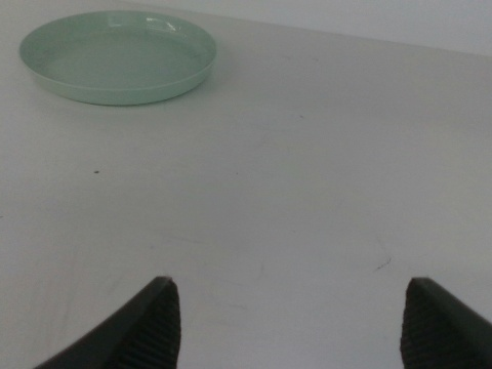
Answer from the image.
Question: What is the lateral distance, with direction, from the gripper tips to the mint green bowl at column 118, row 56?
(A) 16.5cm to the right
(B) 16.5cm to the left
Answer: B

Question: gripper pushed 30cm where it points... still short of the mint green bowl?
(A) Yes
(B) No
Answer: A

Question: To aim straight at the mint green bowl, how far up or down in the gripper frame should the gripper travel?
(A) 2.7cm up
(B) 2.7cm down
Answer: A

